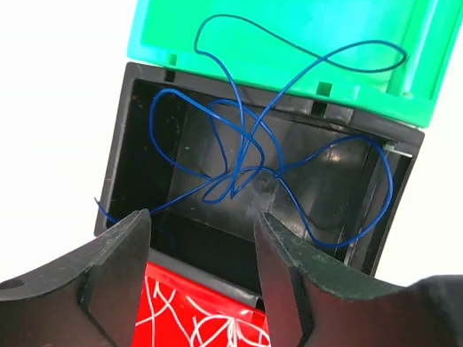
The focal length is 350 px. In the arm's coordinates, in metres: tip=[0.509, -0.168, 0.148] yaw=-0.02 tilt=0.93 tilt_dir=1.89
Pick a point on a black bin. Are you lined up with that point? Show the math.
Black bin: pixel (195, 228)
Where the gripper would land, going straight down: (275, 195)
Offset right in the picture ~ -0.063 m
Offset up in the picture ~ -0.027 m
Picture right, in the arm's axes = (cos(yaw), sin(yaw)) = (cos(-0.02), sin(-0.02)) = (1.000, -0.020)
Picture up, in the arm's axes = (-sin(yaw), cos(yaw)) = (0.020, 1.000)
Move = offset right * picture right + offset up * picture up = -0.063 * (1.000, -0.020) + (-0.027) * (0.020, 1.000) = (-0.064, -0.026) m
New position = tip + move = (0.509, -0.168) + (-0.064, -0.026) = (0.445, -0.194) m
Distance to move = sqrt((-0.064)**2 + (-0.026)**2) = 0.069 m
Lined up (within 0.02 m)? 0.069 >= 0.02, so no
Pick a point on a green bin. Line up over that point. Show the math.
Green bin: pixel (283, 14)
Where the gripper would land, going straight down: (275, 195)
Offset right in the picture ~ 0.008 m
Offset up in the picture ~ 0.132 m
Picture right, in the arm's axes = (cos(yaw), sin(yaw)) = (cos(-0.02), sin(-0.02)) = (1.000, -0.020)
Picture up, in the arm's axes = (-sin(yaw), cos(yaw)) = (0.020, 1.000)
Move = offset right * picture right + offset up * picture up = 0.008 * (1.000, -0.020) + 0.132 * (0.020, 1.000) = (0.011, 0.132) m
New position = tip + move = (0.509, -0.168) + (0.011, 0.132) = (0.520, -0.036) m
Distance to move = sqrt(0.011**2 + 0.132**2) = 0.132 m
Lined up already (within 0.02 m)? 0.132 >= 0.02, so no
